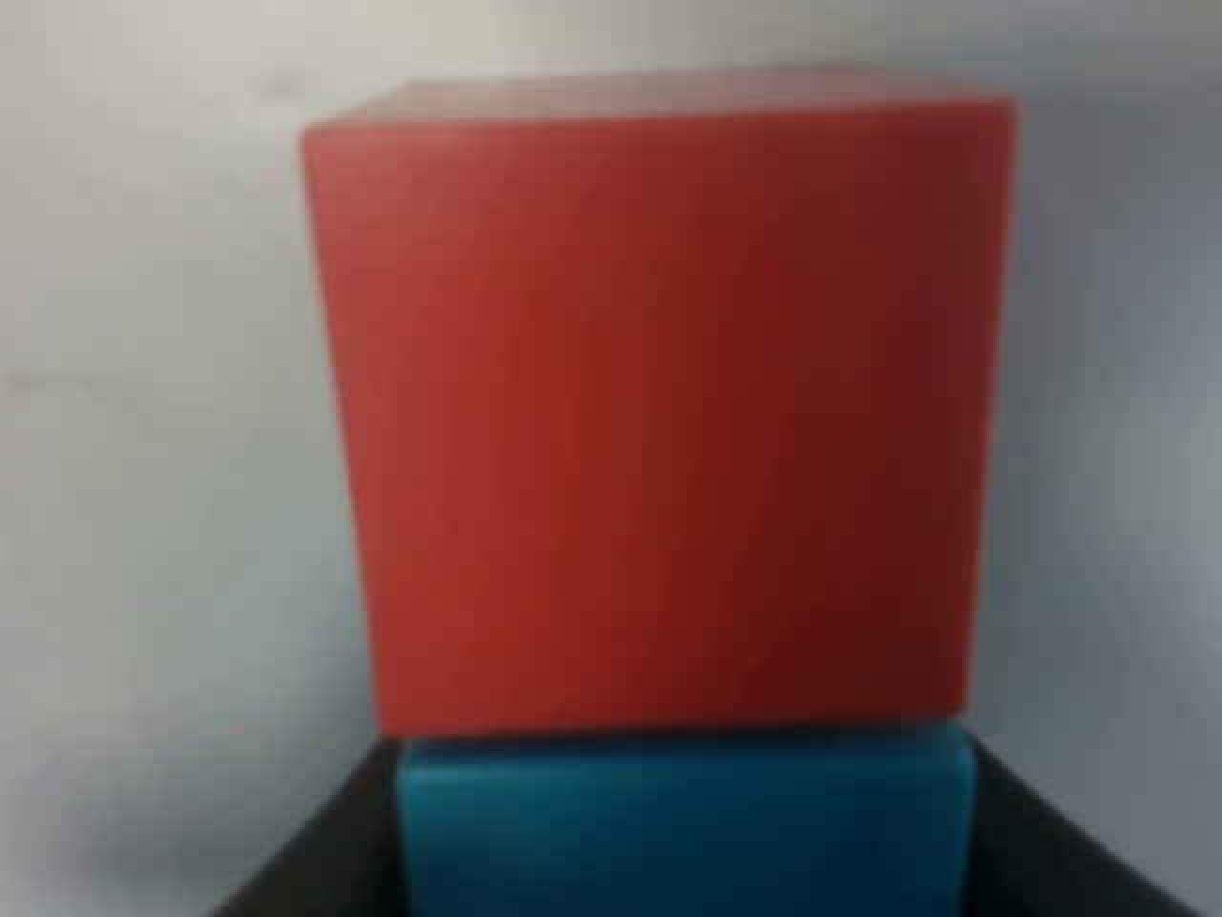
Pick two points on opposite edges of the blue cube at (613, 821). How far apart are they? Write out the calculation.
Real size ~ 5.1 cm
Opposite edges: (401, 821), (969, 821)
Size in pixels = 969 - 401 = 568 px
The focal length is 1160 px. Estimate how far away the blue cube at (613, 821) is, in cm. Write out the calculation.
Distance from the camera = focal length * real size / size in pixels = 1160 * 5.1 / 568 = 10.4 cm
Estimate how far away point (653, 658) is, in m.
0.098
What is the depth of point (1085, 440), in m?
0.142
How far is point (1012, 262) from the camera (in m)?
0.134
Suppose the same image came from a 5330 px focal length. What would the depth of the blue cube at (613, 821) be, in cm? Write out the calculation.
Distance from the camera = focal length * real size / size in pixels = 5330 * 5.1 / 568 = 47.9 cm
